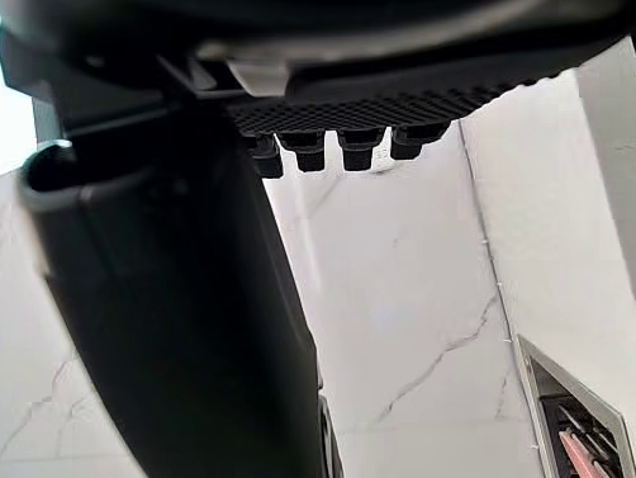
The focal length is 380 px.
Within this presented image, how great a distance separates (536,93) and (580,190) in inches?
4.73

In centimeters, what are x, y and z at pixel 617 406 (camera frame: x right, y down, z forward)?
(25.7, 14.3, 32.1)

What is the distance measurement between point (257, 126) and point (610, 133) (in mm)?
279

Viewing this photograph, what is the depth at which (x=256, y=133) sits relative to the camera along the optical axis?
10.3 centimetres

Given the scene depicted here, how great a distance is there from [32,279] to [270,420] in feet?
4.57

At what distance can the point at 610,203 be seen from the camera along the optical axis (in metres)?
0.26

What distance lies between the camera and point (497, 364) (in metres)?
0.73

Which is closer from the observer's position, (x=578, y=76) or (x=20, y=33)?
(x=20, y=33)

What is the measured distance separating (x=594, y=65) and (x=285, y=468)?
12.88 inches

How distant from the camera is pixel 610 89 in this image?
0.26 m

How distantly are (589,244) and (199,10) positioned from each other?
0.36 m

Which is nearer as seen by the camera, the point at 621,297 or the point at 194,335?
the point at 194,335

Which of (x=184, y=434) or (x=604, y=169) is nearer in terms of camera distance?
(x=184, y=434)

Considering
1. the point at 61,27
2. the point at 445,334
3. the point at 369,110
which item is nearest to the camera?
the point at 61,27

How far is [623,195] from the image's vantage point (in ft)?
0.84

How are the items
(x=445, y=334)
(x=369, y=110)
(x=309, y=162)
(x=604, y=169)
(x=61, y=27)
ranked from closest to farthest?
(x=61, y=27)
(x=369, y=110)
(x=309, y=162)
(x=604, y=169)
(x=445, y=334)

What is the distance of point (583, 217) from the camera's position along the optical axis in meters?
0.32

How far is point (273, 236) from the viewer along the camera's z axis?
63mm

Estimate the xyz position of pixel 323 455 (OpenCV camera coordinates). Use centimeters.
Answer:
(0.1, 4.2, 7.4)

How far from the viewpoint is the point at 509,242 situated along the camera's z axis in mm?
588

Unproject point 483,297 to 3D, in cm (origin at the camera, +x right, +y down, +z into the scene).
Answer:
(32.9, 11.6, 75.3)

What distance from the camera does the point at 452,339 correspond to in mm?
765

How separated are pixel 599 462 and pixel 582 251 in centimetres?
29.7
